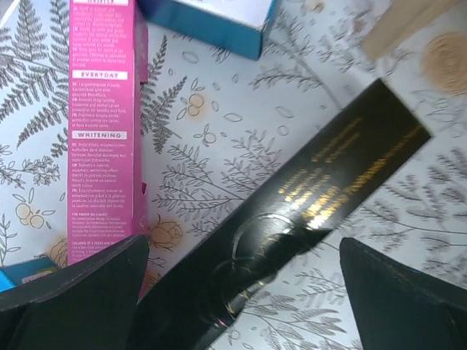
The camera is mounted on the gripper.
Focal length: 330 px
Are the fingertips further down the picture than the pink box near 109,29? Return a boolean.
True.
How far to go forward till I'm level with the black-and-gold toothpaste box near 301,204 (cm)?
The along-axis distance from the fingertips to the black-and-gold toothpaste box near 301,204 works out to 1.8 cm.
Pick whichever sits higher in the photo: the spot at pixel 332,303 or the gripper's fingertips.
The gripper's fingertips are higher in the photo.
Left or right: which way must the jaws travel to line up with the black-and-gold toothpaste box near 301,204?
With respect to the fingers, the black-and-gold toothpaste box near 301,204 is located on the right.
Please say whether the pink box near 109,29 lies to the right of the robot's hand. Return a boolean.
False
